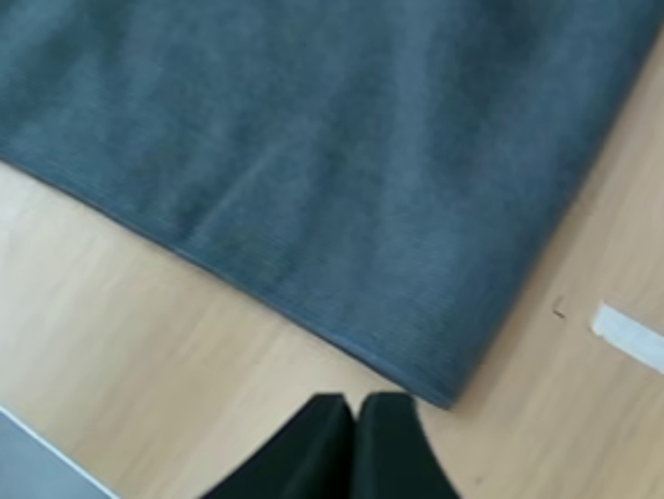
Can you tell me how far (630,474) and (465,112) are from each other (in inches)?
6.00

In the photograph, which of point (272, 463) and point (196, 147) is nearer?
point (272, 463)

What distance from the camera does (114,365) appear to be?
14.36 inches

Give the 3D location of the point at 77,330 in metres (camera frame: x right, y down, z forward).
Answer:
(-0.098, 0.031, 0.375)

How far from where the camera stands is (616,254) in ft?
1.07

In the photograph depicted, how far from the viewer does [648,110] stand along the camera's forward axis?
343mm

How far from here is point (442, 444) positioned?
319 millimetres

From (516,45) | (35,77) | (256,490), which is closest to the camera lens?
(256,490)

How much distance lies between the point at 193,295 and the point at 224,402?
0.04 metres

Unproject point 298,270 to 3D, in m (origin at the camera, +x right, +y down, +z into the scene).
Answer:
(-0.012, 0.008, 0.353)

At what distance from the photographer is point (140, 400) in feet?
1.17

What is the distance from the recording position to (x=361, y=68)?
14.94 inches

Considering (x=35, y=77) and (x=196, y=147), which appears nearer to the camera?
(x=196, y=147)

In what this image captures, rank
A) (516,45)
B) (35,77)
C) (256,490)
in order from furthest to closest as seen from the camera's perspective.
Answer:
(35,77)
(516,45)
(256,490)

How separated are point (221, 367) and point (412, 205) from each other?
0.09 metres

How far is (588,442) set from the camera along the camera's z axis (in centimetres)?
30.5

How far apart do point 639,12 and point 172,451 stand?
0.825ft

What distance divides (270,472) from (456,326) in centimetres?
23.3

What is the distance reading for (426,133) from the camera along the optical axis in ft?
1.18

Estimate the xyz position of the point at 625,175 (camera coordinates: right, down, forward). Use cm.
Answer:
(11.4, -2.9, 33.6)

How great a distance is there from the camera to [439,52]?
1.220 feet
